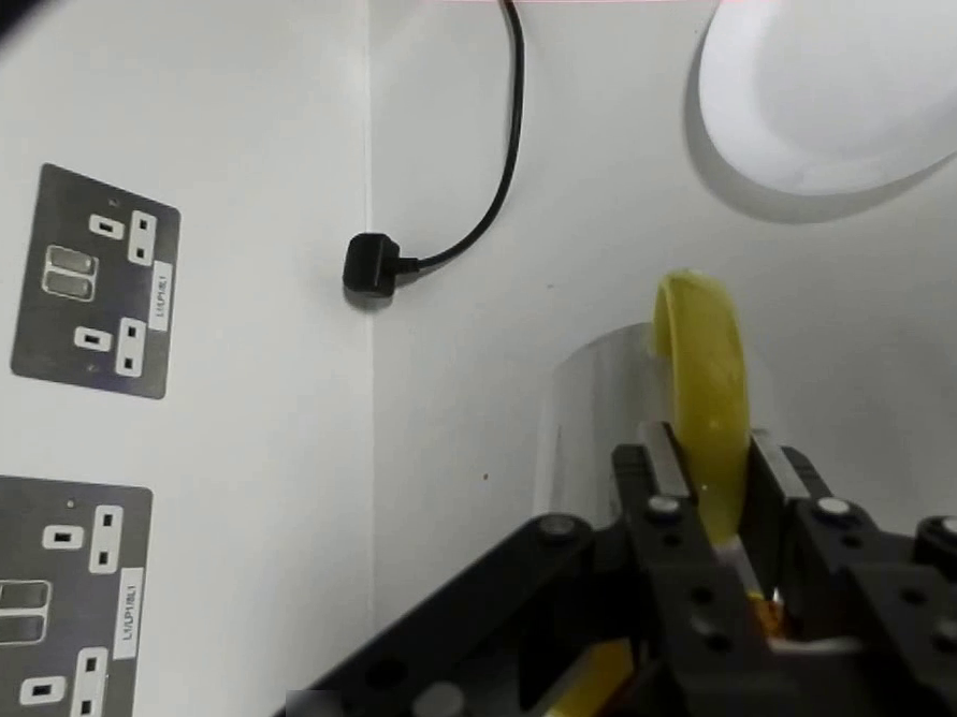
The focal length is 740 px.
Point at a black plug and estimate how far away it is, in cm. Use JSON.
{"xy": [373, 264], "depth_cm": 58.6}
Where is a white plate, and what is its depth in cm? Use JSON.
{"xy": [851, 87], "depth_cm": 39.1}
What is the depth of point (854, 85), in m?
0.39
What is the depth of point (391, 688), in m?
0.09
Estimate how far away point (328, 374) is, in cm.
59.0
